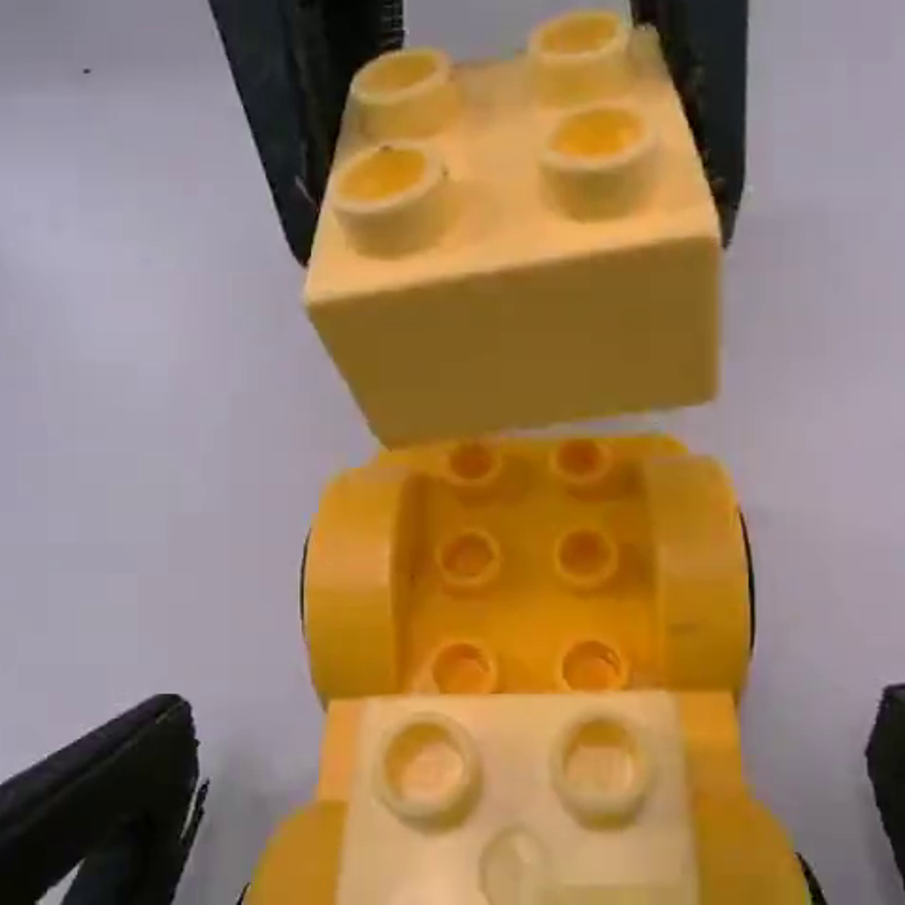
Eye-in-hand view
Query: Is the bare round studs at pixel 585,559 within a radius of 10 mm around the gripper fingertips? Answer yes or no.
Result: No
